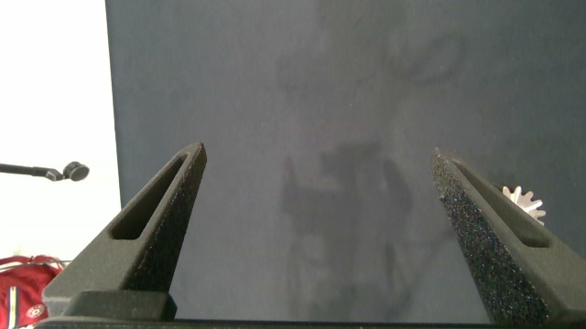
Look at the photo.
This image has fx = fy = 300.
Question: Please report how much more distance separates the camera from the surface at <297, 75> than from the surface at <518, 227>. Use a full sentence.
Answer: The difference in camera distance, the surface at <297, 75> minus the surface at <518, 227>, is 226 millimeters.

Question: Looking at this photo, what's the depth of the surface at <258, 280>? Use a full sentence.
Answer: The z-distance from the camera to the surface at <258, 280> is 339 millimeters.

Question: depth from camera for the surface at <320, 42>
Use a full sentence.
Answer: The camera sees the surface at <320, 42> at a depth of 306 millimeters.

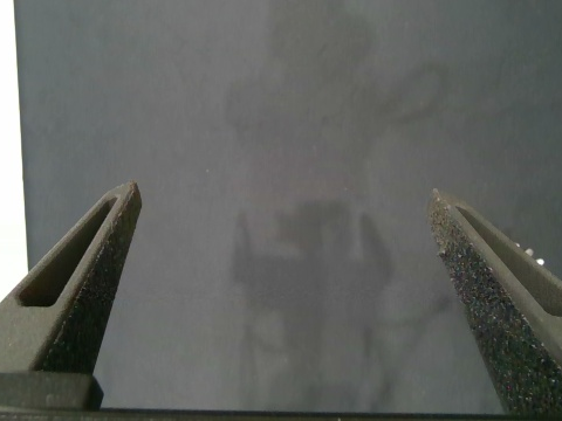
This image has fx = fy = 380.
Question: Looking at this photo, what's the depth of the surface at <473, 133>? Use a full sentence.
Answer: The z-distance from the camera to the surface at <473, 133> is 313 millimeters.

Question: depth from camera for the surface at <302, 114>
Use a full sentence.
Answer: The camera sees the surface at <302, 114> at a depth of 325 millimeters.

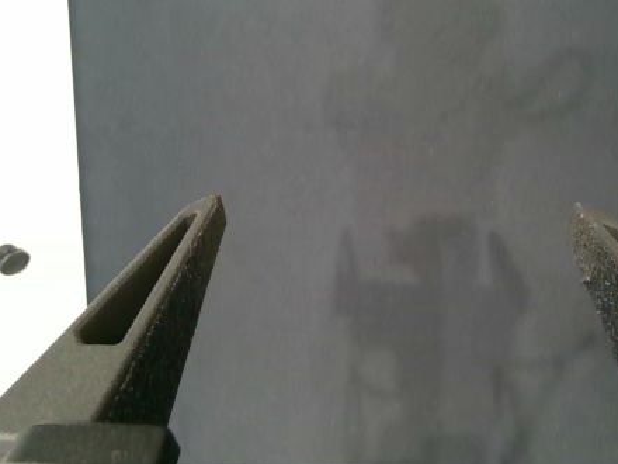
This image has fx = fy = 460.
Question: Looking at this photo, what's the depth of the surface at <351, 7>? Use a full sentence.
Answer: The z-distance from the camera to the surface at <351, 7> is 324 millimeters.

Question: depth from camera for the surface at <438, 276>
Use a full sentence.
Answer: The camera sees the surface at <438, 276> at a depth of 315 millimeters.

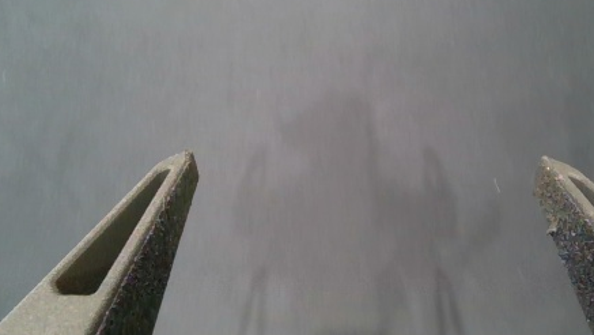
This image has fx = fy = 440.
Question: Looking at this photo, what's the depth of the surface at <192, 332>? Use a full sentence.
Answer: The z-distance from the camera to the surface at <192, 332> is 250 millimeters.

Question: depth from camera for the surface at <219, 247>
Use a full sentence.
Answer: The camera sees the surface at <219, 247> at a depth of 265 millimeters.

